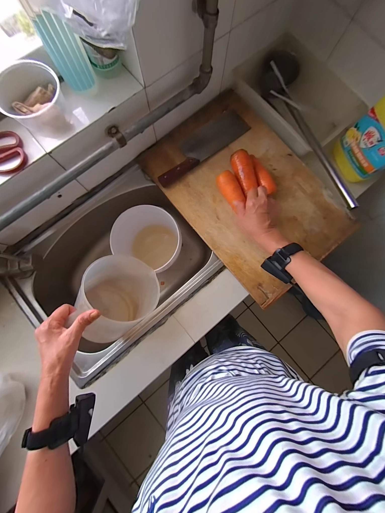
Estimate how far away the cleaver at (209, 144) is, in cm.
54.3
